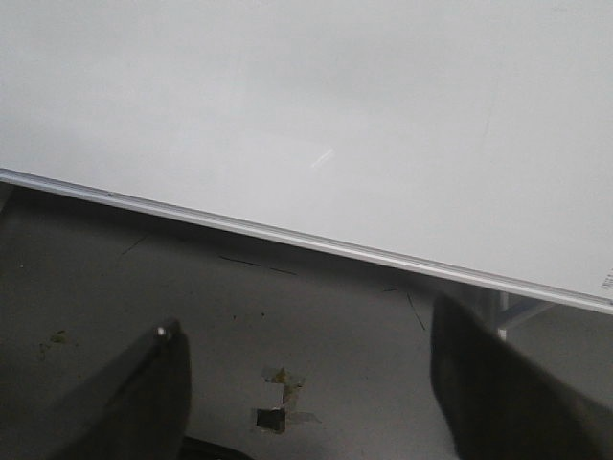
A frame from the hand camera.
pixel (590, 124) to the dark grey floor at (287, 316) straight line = 0.861 metres
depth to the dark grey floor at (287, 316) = 1.132 metres
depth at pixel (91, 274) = 1.179 metres
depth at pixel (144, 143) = 0.461 metres
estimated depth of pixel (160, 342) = 0.090 metres
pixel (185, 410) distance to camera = 0.076 metres
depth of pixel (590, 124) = 0.372 metres
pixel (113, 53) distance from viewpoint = 0.415 metres
